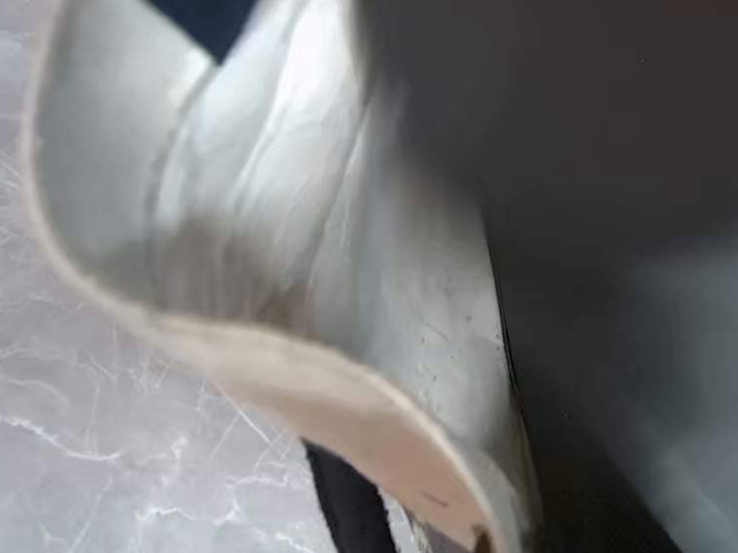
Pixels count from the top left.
camera depth of the spot at x=276, y=449 - 12.9 inches
the spot at x=157, y=438 camera distance - 13.4 inches
estimated 3D distance, the spot at x=1, y=493 to the spot at x=31, y=459 - 0.6 inches
distance camera to the spot at x=1, y=493 - 13.8 inches
camera range to the spot at x=31, y=459 - 13.8 inches
depth reading for the spot at x=9, y=50 - 15.9 inches
distance camera to the spot at x=53, y=532 - 13.5 inches
